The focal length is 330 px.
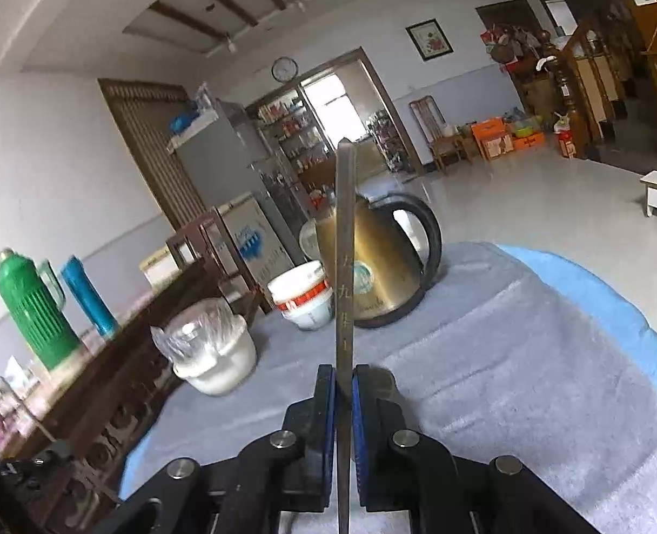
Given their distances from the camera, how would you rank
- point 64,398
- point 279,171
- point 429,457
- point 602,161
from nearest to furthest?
point 429,457 → point 64,398 → point 602,161 → point 279,171

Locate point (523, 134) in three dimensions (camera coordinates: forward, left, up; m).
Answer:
(3.384, -2.394, 1.684)

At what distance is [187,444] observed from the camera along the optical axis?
488 mm

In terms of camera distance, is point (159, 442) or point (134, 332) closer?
point (159, 442)

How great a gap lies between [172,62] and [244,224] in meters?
2.421

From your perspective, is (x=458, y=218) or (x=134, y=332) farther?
(x=458, y=218)

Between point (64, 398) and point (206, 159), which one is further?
point (206, 159)

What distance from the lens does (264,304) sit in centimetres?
176.1

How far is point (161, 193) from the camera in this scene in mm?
2532

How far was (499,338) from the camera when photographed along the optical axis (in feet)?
1.238

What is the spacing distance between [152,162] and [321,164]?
2525 mm

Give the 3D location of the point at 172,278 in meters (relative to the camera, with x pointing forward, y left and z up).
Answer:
(0.956, 0.487, -0.030)

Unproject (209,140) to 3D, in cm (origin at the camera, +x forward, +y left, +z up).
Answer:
(277.8, 109.6, 117.2)

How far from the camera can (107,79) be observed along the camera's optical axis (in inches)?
85.67

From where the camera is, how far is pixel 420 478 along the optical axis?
0.190 ft

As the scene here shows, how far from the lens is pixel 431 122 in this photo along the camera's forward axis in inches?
159.71

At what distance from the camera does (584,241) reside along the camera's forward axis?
1.359 metres

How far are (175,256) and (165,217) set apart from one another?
37.01 inches

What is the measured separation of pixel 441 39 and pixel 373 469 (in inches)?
198.50

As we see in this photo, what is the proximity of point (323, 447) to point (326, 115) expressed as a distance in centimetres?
502.7

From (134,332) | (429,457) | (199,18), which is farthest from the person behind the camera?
(199,18)

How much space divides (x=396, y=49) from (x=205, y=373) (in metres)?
4.677

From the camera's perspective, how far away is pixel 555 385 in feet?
0.882
